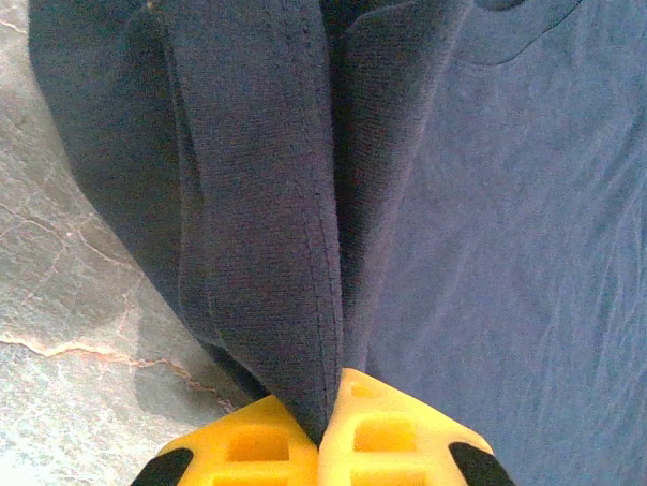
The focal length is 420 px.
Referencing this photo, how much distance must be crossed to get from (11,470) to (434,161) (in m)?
0.188

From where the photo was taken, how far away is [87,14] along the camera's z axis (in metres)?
0.106

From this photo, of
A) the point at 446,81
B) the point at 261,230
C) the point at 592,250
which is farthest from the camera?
the point at 592,250

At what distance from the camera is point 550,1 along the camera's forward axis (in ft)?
0.715

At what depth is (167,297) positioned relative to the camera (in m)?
0.130

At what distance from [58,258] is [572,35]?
27.3 cm

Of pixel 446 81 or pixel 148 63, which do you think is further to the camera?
pixel 446 81

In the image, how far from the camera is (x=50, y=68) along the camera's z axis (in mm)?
104

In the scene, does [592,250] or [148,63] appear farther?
[592,250]

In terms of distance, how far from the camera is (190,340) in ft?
0.464

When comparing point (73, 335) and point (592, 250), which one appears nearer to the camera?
point (73, 335)

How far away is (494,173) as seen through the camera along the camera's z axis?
0.719ft

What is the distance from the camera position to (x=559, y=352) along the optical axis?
30.7 cm

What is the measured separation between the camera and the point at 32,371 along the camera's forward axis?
0.380ft

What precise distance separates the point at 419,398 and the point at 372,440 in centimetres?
16.2

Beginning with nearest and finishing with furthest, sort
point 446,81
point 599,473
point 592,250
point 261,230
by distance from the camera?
point 261,230 → point 446,81 → point 592,250 → point 599,473

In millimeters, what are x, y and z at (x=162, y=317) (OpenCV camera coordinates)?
(-52, 24, 134)

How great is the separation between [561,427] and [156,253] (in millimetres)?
350

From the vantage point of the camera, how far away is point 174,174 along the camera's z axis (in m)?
0.119

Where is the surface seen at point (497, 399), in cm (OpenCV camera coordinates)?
(11.0, 9.9, 26.8)

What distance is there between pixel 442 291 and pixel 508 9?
139 millimetres

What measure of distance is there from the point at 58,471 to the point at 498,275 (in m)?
0.220

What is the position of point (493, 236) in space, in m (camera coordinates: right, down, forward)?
(0.092, -0.003, 0.230)
